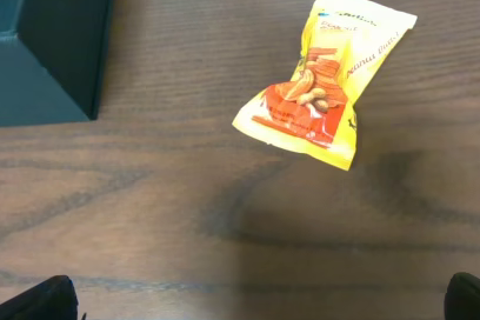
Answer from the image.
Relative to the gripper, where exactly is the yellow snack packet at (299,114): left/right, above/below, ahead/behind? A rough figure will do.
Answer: right by 0.02 metres / up by 0.01 metres / forward by 0.12 metres
